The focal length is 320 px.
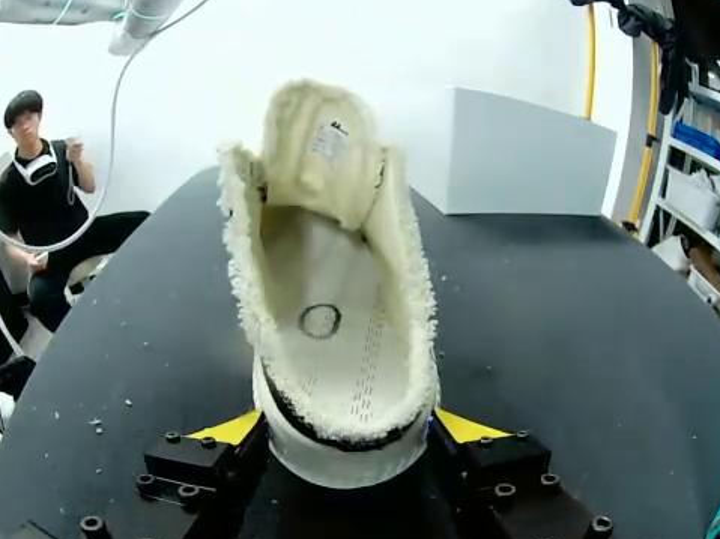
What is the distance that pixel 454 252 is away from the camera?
0.866 feet

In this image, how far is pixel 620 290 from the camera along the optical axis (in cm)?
22.0

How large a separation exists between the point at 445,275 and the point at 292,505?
187mm

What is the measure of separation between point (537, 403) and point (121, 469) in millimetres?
208

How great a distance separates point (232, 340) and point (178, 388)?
4.5cm

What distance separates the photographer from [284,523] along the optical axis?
0.087 metres

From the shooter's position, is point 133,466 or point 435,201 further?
point 435,201

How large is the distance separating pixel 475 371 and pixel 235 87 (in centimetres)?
141.4

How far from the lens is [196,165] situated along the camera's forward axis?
126.0cm

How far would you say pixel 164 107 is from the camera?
1.072 m

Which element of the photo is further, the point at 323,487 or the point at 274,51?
the point at 274,51

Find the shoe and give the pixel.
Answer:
(335, 292)

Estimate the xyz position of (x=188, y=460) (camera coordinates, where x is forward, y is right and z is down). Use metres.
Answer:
(0.059, -0.042, 0.046)

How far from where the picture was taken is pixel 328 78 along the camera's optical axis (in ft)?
3.921

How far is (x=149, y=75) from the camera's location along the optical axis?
971mm

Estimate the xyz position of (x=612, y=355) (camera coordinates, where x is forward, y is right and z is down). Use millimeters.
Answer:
(156, 169, 51)

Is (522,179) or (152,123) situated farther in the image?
(152,123)

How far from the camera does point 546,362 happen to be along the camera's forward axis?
156mm
